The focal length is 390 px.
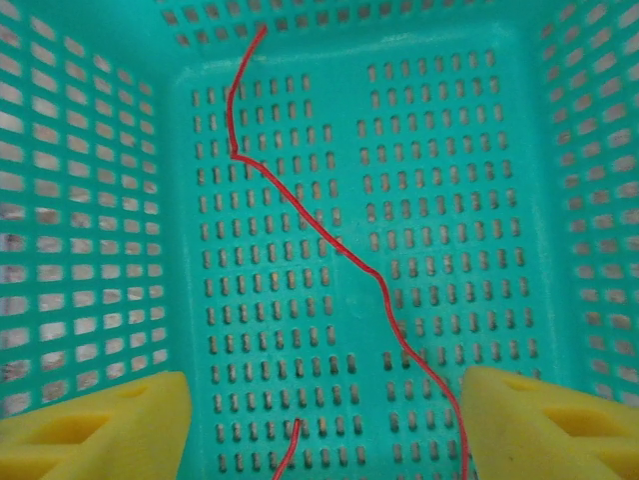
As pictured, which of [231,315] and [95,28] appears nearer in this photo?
[95,28]

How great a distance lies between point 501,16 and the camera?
0.655ft

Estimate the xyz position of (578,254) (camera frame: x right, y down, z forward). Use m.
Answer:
(0.120, 0.007, 0.180)

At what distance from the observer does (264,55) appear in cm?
21.1

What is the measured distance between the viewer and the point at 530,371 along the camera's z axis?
190 millimetres

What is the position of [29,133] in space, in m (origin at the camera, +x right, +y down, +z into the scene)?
(-0.104, -0.038, 0.138)

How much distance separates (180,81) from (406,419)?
0.21 metres

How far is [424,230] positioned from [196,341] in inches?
5.21

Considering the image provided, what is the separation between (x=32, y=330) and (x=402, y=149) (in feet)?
0.58

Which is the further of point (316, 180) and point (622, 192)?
point (316, 180)

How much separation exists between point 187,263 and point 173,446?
0.13 m

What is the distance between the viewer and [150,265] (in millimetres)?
188

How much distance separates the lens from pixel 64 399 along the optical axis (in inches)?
5.48

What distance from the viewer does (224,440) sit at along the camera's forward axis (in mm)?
199

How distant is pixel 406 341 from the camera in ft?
0.64

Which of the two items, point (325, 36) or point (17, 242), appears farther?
point (325, 36)

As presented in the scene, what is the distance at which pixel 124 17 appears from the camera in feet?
0.57

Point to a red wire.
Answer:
[337, 245]
